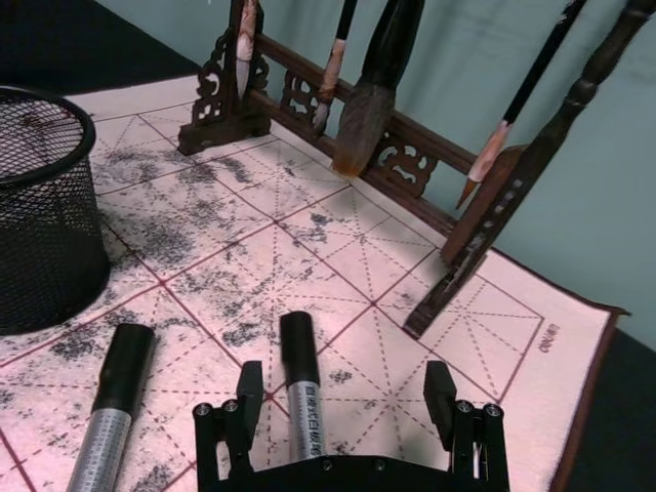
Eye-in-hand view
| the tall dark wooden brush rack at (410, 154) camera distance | 11 in |
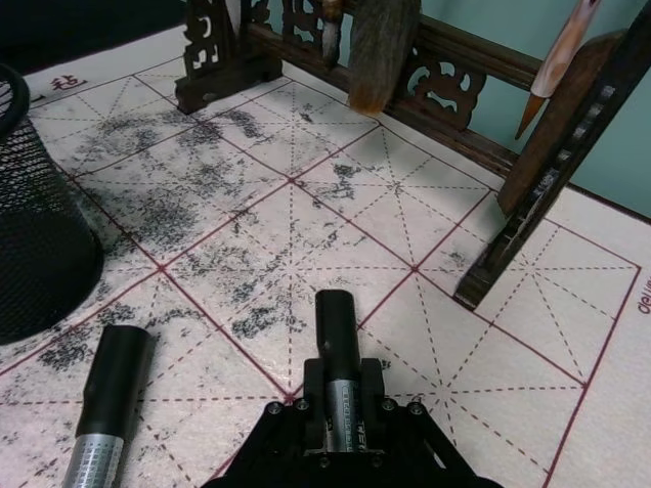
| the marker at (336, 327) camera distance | 6 in |
